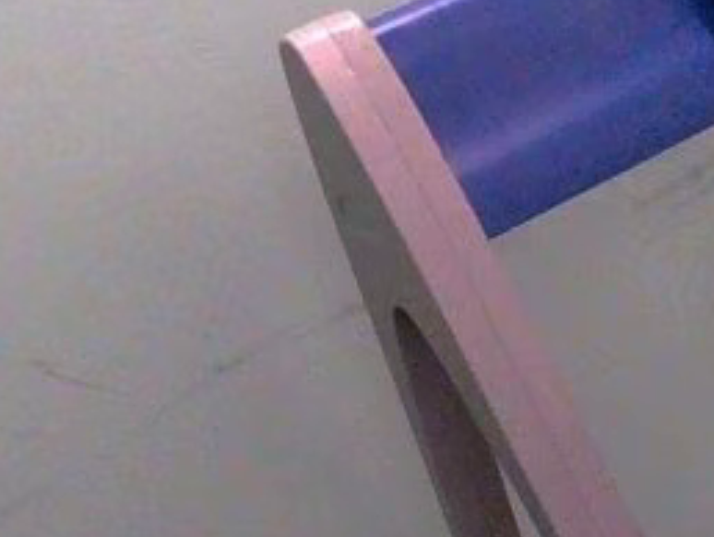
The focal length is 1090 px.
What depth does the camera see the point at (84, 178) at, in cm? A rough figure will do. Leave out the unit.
37
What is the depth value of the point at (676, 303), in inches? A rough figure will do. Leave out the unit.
17
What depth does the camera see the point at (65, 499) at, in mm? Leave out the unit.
385
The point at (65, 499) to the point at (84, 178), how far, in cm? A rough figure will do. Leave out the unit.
11
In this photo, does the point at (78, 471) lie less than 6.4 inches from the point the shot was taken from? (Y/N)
N
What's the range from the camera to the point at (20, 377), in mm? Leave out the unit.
374
